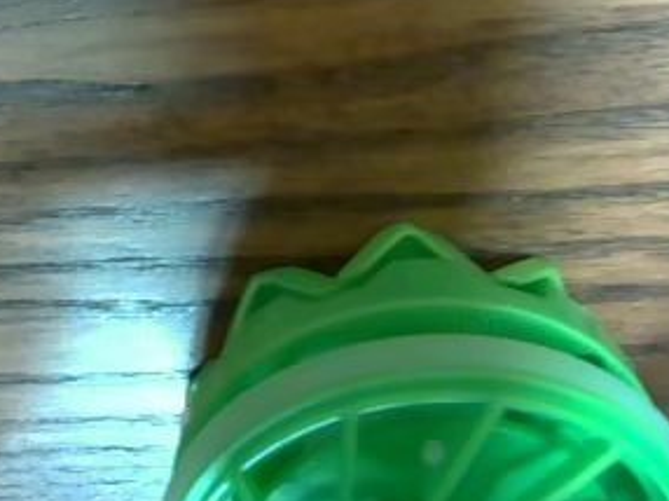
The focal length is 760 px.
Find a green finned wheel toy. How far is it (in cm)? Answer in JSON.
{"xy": [436, 460], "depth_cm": 7.1}
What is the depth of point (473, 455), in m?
0.069
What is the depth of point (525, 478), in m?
0.071
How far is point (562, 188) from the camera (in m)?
0.080
